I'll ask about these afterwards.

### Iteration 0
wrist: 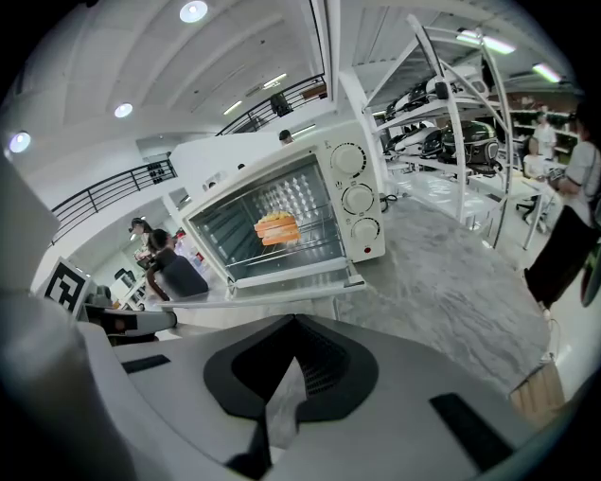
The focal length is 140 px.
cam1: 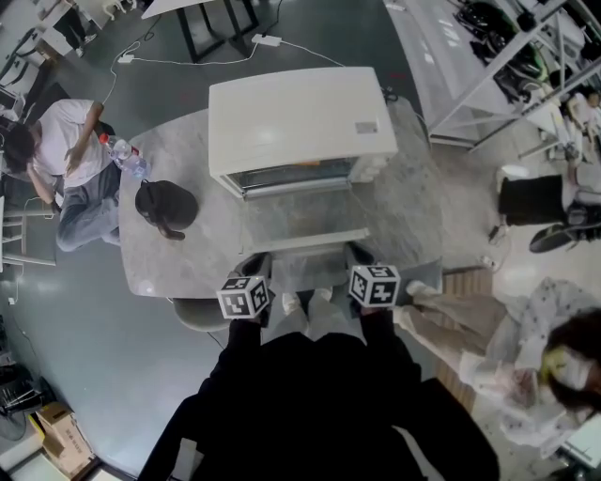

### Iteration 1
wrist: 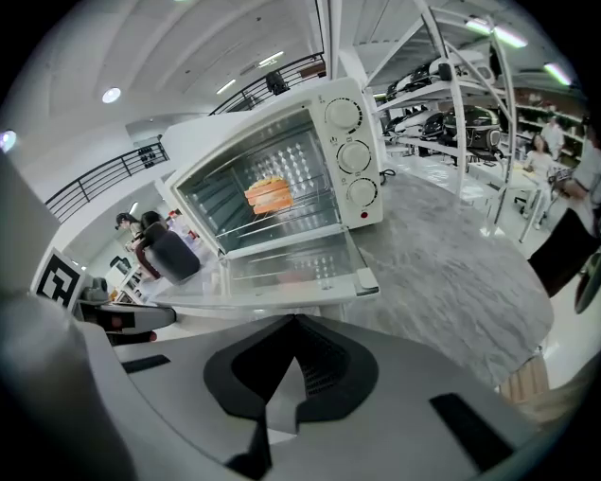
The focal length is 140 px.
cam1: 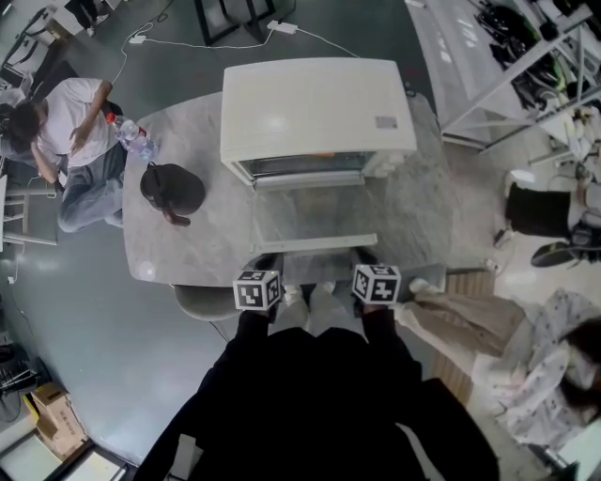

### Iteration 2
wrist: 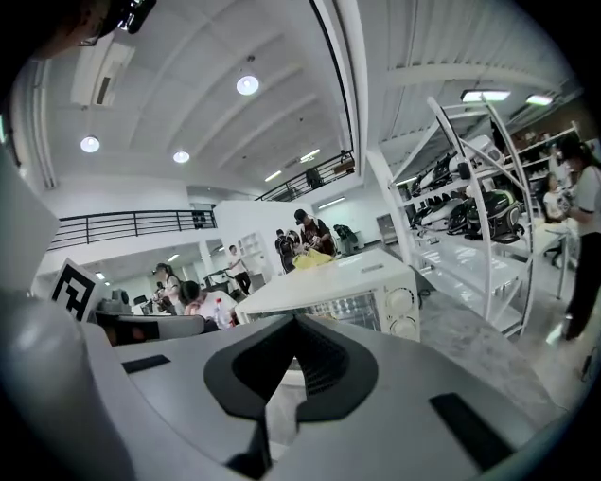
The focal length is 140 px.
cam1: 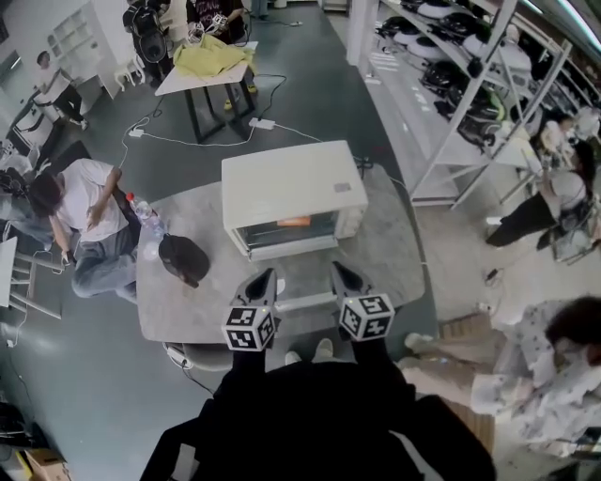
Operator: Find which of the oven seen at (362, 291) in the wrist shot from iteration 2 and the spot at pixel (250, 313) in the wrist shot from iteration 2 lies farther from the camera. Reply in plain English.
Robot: The spot at pixel (250, 313) in the wrist shot from iteration 2 is further.
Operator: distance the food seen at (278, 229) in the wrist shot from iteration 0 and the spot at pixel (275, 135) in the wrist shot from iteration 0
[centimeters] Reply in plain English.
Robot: 395.1 centimeters
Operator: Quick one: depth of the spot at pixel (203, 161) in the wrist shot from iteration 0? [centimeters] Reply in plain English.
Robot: Somewhere near 324.0 centimeters.
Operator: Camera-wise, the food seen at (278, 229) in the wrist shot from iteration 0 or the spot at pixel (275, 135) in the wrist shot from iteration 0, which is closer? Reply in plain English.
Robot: the food seen at (278, 229) in the wrist shot from iteration 0
